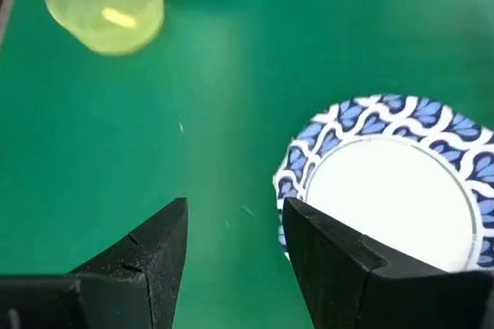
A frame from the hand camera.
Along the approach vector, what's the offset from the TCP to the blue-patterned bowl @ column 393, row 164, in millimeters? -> around 136 mm
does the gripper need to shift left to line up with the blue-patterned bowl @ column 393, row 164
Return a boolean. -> false
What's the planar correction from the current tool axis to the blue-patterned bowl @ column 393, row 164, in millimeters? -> 138 mm to the right / 31 mm down
